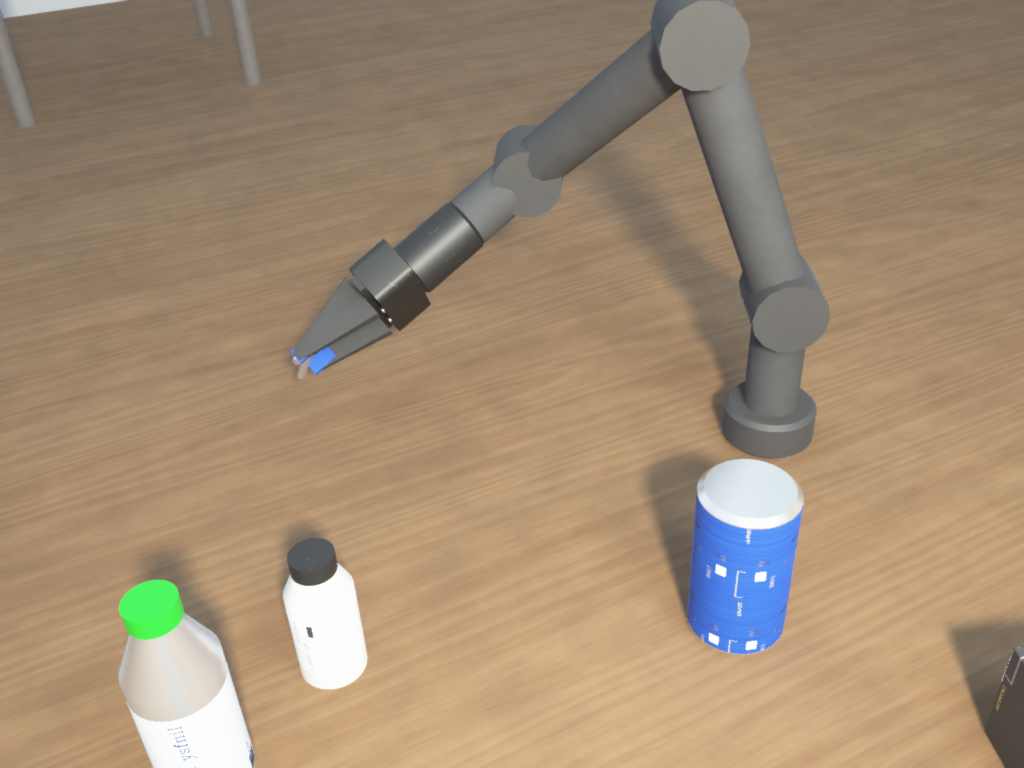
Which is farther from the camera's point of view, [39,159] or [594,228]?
[39,159]

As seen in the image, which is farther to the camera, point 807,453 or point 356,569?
point 807,453

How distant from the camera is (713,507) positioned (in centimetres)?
61.7

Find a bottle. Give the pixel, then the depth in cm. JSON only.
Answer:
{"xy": [323, 616], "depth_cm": 62.7}

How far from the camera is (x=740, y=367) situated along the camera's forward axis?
3.148 ft

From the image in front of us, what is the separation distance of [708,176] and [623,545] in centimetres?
72.7

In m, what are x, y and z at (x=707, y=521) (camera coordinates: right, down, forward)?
(0.122, 0.086, 0.623)

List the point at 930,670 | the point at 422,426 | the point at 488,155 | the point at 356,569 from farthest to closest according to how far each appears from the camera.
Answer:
1. the point at 488,155
2. the point at 422,426
3. the point at 356,569
4. the point at 930,670

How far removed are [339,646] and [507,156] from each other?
0.414 metres

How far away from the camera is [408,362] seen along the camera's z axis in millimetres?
993

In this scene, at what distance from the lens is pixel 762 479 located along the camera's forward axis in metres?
0.635

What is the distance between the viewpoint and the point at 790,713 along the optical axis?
2.076 ft

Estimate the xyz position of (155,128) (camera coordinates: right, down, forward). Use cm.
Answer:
(-57.2, -41.0, 160.0)

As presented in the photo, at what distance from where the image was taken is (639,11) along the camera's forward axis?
2.065 m

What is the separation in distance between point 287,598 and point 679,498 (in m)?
0.331

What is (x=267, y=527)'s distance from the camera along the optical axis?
31.49 inches

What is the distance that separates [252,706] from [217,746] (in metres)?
0.095

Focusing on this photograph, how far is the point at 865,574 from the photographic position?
729 mm
